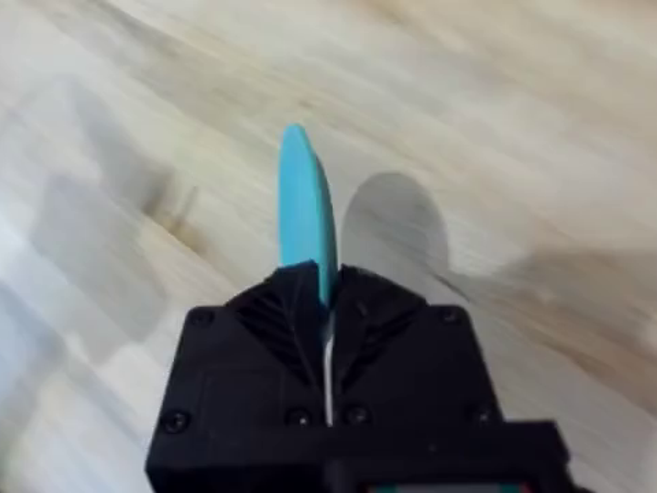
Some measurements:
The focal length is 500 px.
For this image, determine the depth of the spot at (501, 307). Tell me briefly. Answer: Close to 0.326 meters.
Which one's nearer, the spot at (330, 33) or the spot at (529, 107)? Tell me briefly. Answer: Looks like the spot at (529, 107).
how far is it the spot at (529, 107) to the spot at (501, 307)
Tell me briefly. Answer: Estimated: 0.132 meters.
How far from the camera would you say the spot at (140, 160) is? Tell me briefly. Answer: 0.430 meters, roughly.
